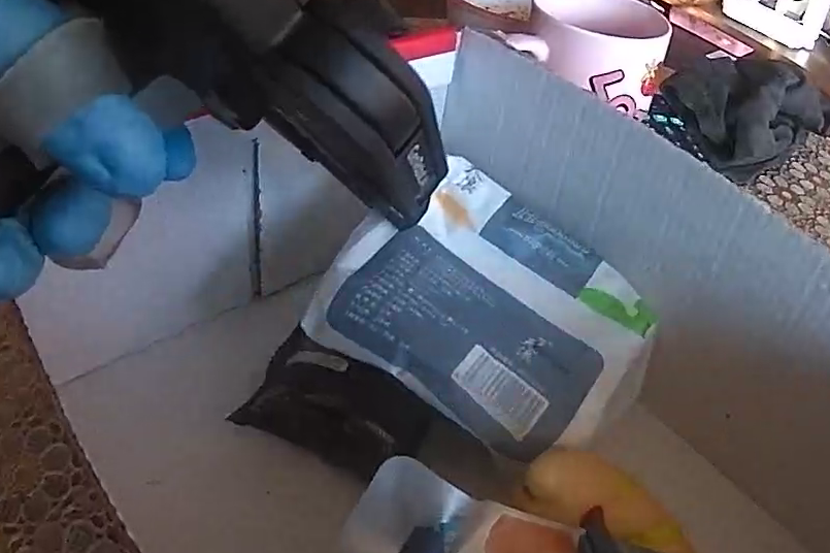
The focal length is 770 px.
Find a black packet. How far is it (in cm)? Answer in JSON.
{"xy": [326, 402], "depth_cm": 25.8}
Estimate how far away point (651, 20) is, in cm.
41.1
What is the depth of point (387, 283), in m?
0.26
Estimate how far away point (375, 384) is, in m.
0.27
